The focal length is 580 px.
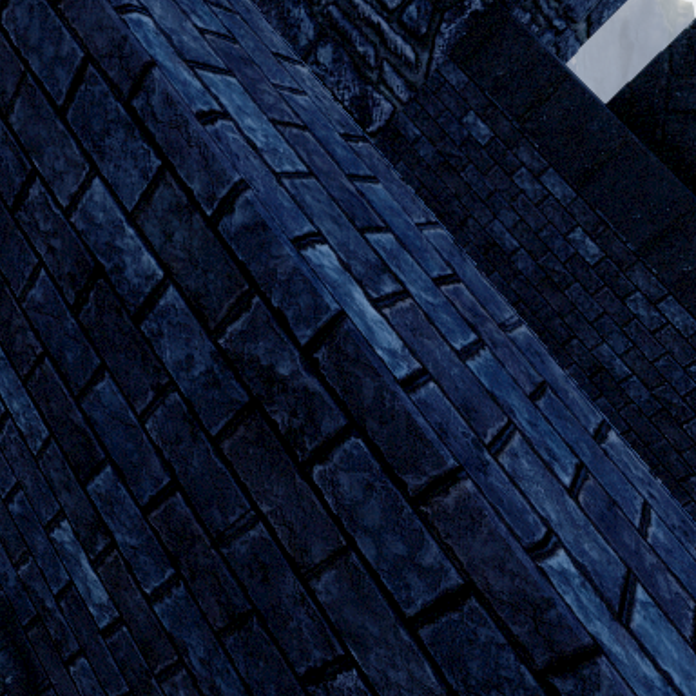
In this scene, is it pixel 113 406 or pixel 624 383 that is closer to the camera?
pixel 113 406

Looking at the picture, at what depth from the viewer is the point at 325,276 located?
1500 millimetres

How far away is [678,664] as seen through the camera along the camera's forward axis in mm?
1424

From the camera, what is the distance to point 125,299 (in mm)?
1901

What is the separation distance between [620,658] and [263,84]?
1942 mm

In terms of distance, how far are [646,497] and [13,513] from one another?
2486mm

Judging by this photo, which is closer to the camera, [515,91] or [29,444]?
[29,444]

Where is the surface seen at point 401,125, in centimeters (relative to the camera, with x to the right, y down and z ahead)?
(49, -202, 504)

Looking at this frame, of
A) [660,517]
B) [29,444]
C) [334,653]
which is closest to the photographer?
[334,653]

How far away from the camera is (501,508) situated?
1.38 metres

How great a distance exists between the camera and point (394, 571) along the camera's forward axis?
1560 mm

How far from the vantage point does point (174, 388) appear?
186cm

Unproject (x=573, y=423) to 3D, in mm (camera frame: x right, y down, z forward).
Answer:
(728, 232, 1889)

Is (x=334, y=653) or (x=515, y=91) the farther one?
(x=515, y=91)

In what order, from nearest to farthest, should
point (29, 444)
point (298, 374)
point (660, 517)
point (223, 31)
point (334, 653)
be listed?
point (298, 374) → point (334, 653) → point (660, 517) → point (223, 31) → point (29, 444)

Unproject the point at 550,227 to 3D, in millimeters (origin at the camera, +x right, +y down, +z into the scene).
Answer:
(1638, -991, 4587)

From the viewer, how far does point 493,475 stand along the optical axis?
1402mm

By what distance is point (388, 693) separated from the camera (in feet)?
5.45

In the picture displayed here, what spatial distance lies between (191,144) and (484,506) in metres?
1.24

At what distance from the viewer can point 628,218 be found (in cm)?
427

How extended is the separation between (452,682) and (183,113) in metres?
1.67

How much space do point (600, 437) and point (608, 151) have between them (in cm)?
310

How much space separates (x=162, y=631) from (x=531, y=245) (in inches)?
150
